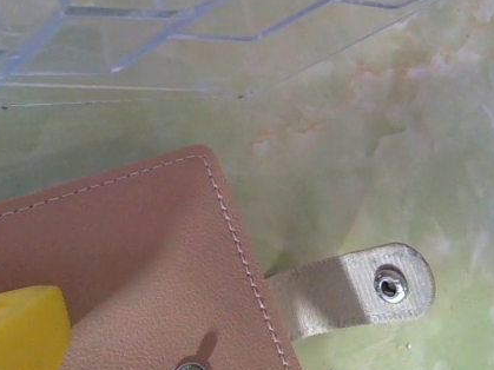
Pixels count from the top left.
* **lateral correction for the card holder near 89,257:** left
